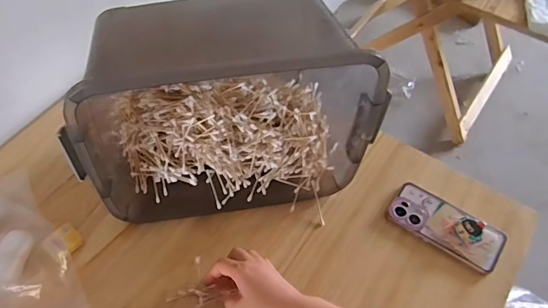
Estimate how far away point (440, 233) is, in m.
0.582
